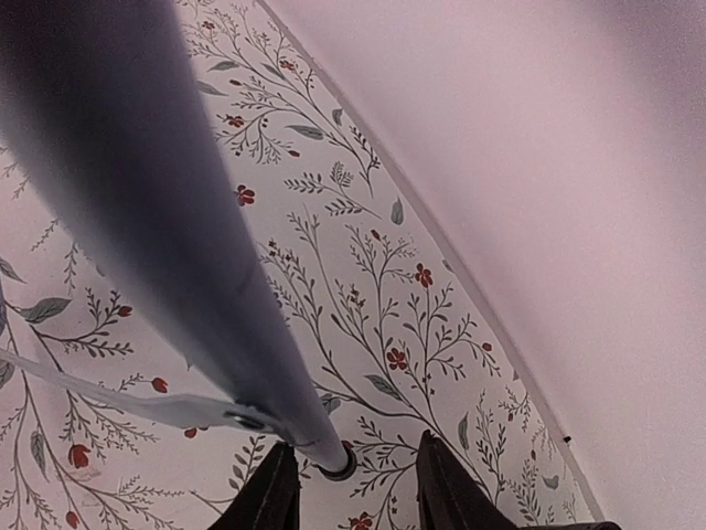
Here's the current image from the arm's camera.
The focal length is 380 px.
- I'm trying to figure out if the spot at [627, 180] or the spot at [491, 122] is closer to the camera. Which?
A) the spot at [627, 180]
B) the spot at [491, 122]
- A)
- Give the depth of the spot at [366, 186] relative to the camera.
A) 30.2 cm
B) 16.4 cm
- A)
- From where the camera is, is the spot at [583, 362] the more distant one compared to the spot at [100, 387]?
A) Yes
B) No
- A)
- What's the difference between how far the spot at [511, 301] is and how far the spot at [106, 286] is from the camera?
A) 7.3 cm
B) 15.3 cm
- B)
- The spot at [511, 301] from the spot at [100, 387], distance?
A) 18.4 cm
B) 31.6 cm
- B)
